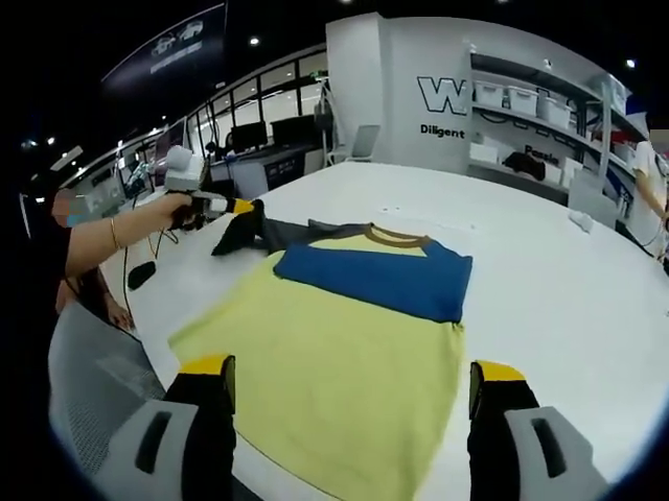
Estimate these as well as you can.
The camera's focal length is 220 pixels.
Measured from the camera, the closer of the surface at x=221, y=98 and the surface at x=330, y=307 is the surface at x=330, y=307.
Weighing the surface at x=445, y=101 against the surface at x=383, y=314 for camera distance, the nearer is the surface at x=383, y=314.
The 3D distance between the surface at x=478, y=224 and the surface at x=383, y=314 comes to 37.5 cm.
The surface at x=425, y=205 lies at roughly 57.4 cm from the camera.
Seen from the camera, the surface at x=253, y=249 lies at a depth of 43.6 cm.
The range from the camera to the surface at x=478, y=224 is 47.1 cm.
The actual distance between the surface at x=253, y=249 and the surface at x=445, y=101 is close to 261.4 cm.
